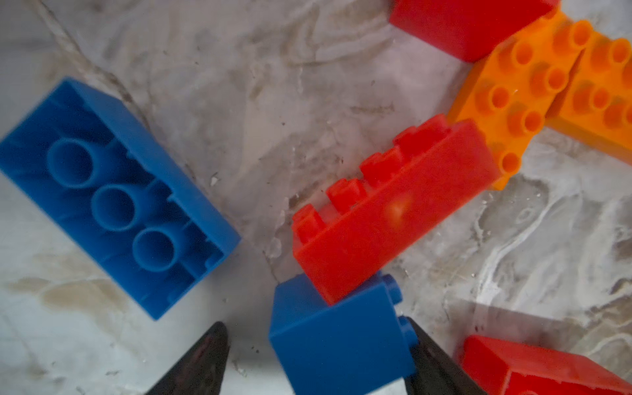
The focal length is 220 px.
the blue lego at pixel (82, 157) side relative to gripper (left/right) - left
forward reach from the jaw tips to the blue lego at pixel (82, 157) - 0.7 cm
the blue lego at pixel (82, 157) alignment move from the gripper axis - left: 7.0 cm, up: 7.0 cm
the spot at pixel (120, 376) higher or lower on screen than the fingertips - lower
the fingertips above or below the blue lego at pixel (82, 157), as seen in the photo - below
